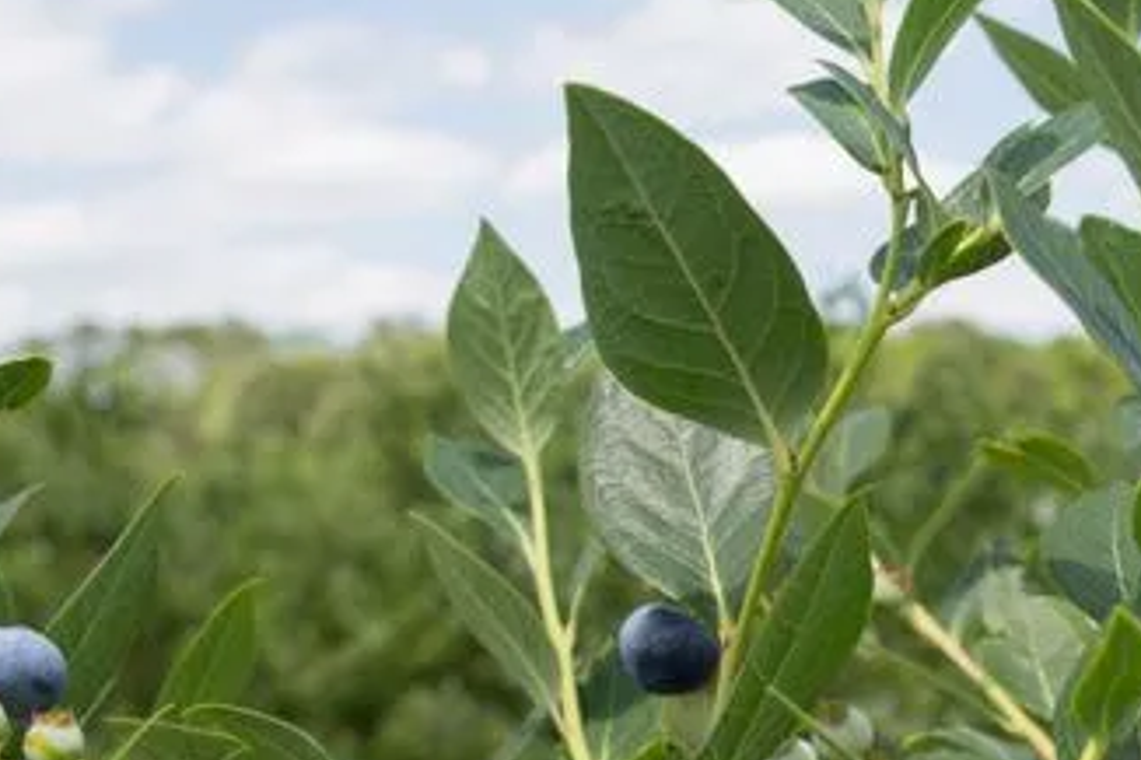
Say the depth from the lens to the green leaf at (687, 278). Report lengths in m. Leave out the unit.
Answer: 0.449
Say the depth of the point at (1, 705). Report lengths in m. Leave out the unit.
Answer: 0.513
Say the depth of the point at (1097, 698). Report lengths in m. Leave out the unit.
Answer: 0.448
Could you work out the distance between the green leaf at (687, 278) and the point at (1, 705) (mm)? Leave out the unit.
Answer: 125
